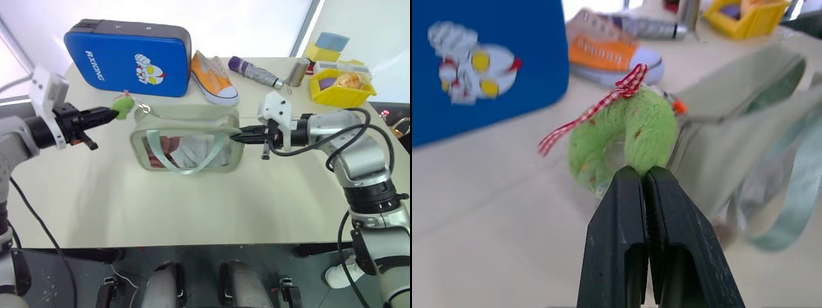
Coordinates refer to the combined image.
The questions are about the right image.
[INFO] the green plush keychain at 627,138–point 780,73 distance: 0.166 m
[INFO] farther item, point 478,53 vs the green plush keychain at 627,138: point 478,53
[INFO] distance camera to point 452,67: 0.279 m
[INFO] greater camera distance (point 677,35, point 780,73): point 677,35
